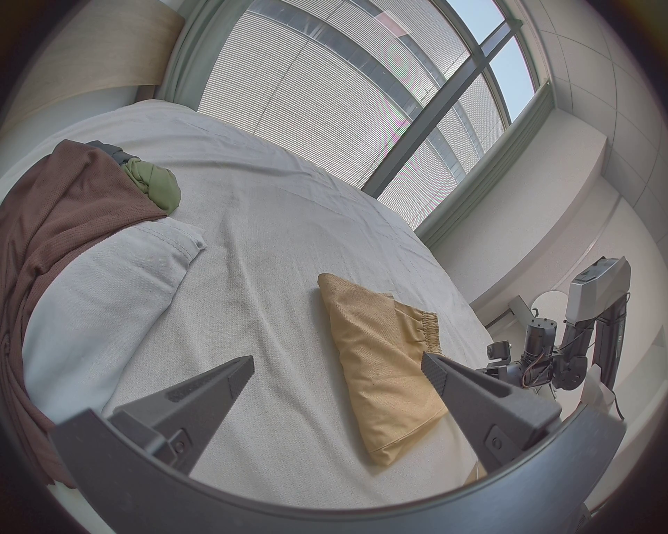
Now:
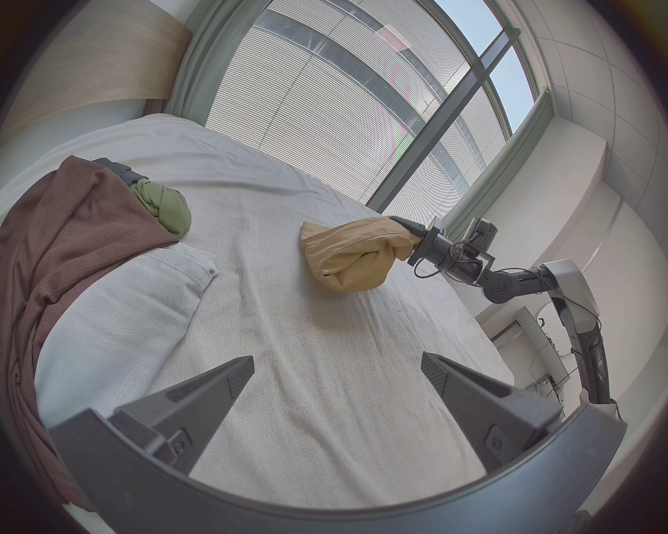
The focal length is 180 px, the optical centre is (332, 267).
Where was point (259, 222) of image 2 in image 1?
[249, 200]
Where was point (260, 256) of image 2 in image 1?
[249, 232]
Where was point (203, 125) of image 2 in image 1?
[195, 110]
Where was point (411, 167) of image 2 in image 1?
[407, 152]
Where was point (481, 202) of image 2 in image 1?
[477, 190]
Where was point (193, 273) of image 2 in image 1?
[180, 244]
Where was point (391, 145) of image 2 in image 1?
[389, 131]
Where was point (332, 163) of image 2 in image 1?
[326, 147]
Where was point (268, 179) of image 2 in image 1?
[260, 161]
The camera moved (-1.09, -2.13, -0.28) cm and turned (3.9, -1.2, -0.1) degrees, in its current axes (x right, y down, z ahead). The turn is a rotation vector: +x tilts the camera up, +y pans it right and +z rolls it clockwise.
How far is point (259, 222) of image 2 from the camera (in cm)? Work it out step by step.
Match in image 1: (249, 200)
Lens distortion: too large to triangulate
Estimated depth ≈ 36.6 cm
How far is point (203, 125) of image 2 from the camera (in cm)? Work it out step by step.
Match in image 1: (195, 110)
Lens distortion: too large to triangulate
Estimated depth ≈ 68.6 cm
